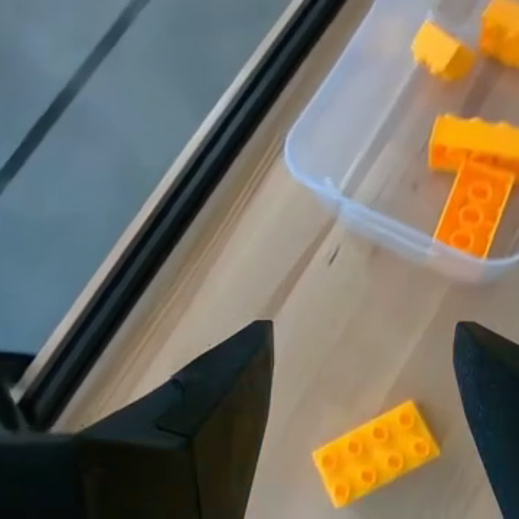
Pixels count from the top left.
The lateral correction needed for the yellow-orange block is to the right.
